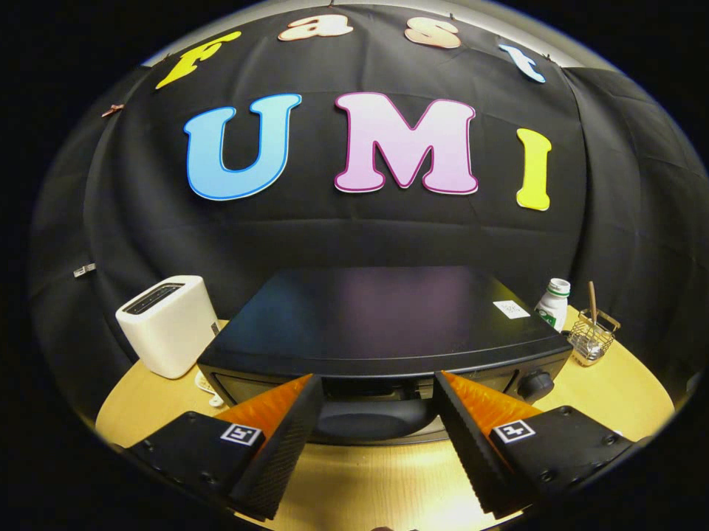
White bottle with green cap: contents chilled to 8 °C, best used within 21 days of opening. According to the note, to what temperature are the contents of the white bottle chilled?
8 °C

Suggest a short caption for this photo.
Gripper facing a black countertop oven

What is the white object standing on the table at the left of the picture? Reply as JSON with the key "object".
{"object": "toaster"}

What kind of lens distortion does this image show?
Fisheye (barrel) distortion

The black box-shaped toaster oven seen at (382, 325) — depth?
7.9 in

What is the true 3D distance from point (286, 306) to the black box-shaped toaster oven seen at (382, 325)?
4.0 in

